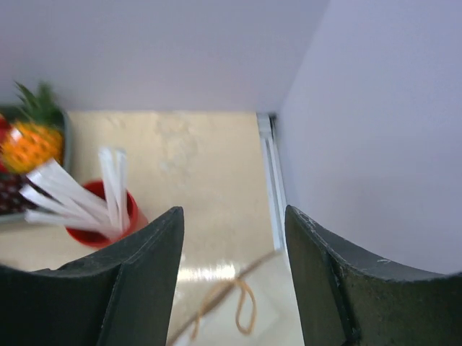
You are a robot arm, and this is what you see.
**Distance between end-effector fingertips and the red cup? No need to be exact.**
38cm

